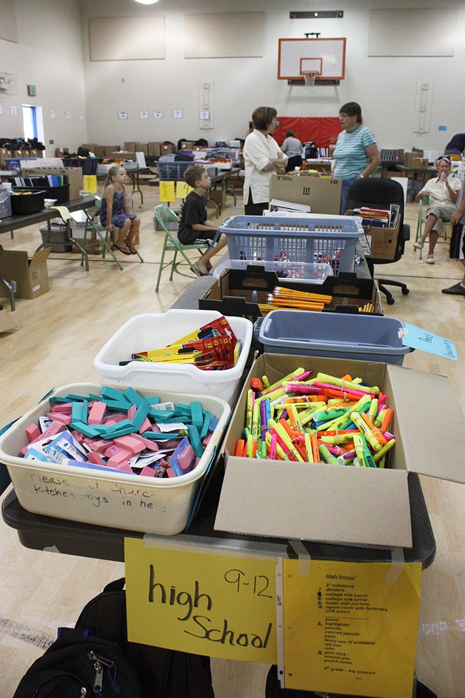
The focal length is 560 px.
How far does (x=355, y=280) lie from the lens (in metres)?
2.10

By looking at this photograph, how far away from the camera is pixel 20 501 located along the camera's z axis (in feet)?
3.36

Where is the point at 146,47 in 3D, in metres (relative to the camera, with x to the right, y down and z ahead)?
(-2.28, -7.99, 14.85)

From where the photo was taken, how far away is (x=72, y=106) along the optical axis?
599 inches

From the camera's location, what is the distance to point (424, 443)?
101cm

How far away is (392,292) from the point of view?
539 centimetres

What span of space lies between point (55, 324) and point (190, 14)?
13.0m

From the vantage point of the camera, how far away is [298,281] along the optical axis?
220 centimetres

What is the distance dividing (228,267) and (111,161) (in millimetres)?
9111

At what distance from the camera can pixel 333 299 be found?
7.10 ft

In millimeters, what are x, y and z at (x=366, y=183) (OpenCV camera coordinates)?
(1111, -1368, 4637)

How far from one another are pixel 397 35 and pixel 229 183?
549 cm

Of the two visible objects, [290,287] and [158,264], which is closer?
[290,287]

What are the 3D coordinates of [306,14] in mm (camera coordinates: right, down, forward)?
(1822, -8184, 13734)

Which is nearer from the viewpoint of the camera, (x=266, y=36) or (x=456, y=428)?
(x=456, y=428)

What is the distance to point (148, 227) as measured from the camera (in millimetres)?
8797

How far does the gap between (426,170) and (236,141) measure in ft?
16.1

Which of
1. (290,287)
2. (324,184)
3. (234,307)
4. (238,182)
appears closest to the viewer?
(234,307)

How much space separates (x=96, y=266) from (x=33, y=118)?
9.43 m

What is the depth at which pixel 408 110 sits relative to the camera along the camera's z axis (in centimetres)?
1389

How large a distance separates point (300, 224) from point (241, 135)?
13403mm

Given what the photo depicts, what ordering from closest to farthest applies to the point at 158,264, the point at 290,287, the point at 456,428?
1. the point at 456,428
2. the point at 290,287
3. the point at 158,264

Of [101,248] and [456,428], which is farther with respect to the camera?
[101,248]
